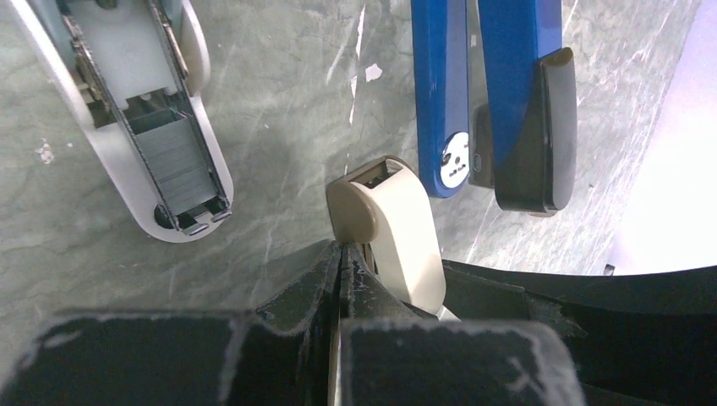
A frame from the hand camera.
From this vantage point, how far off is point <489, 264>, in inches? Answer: 10.8 in
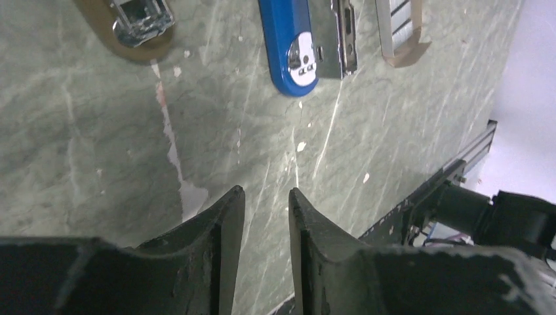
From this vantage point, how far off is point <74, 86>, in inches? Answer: 3.9 in
